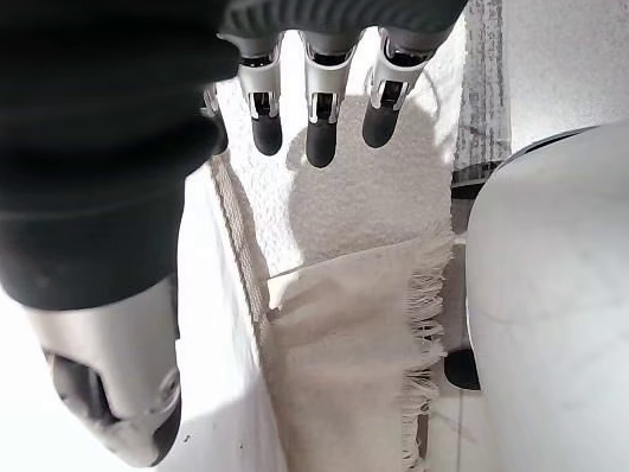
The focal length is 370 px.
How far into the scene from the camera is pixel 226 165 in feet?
1.021

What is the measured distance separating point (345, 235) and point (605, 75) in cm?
36.6

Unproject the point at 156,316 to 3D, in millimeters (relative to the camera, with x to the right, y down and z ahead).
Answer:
(-29, 15, 66)

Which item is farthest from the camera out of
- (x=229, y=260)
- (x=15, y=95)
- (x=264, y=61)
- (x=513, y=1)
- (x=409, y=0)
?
(x=513, y=1)

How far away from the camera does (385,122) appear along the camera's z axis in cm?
17.2

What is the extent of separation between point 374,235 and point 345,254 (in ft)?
0.120

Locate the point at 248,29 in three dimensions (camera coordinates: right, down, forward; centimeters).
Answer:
(-1.4, -4.3, 7.8)

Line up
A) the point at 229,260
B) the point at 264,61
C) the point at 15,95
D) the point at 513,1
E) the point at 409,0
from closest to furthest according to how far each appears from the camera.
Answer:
the point at 15,95 < the point at 409,0 < the point at 264,61 < the point at 229,260 < the point at 513,1

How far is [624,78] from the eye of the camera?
0.473 meters

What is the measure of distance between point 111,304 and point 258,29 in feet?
0.201

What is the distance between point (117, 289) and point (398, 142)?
358 mm

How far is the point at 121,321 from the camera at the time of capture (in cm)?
6.1

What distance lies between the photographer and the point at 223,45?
6.0 cm

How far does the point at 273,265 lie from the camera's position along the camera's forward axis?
13.29 inches

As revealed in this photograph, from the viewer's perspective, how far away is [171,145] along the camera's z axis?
0.185 feet

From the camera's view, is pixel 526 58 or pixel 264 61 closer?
pixel 264 61

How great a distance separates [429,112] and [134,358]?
0.392 metres

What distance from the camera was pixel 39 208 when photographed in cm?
4.7

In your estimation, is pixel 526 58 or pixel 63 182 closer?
pixel 63 182

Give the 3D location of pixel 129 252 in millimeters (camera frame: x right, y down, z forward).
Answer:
(-30, 3, 57)

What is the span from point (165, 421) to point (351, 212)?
30.3cm

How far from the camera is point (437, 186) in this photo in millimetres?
409

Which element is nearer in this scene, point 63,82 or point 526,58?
point 63,82
